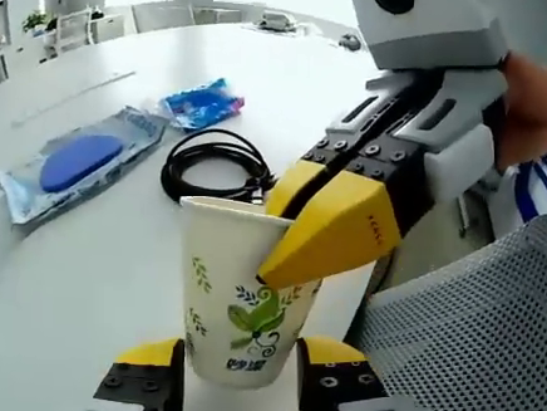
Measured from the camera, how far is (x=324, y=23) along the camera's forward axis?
5.665ft

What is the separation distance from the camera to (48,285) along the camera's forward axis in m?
0.141

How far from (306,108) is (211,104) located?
0.549 feet

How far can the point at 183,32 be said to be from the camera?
3.139 feet

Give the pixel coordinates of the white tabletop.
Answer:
(8, 289)

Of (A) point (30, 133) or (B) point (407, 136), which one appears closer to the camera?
(B) point (407, 136)

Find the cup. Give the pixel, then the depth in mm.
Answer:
(240,308), 94 mm

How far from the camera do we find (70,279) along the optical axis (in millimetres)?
151

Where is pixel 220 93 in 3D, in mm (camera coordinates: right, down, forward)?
(-79, -175, 383)

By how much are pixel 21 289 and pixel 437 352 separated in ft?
0.973

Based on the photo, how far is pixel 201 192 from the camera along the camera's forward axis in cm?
22.9

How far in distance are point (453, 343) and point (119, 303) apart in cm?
21.5

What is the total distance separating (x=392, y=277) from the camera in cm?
22.2

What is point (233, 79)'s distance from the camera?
1.617ft

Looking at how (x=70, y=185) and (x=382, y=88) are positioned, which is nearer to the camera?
(x=382, y=88)

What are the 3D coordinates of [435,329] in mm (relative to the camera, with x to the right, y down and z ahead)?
(103, 72, 128)

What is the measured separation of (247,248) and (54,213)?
0.720 feet

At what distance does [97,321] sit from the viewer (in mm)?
137
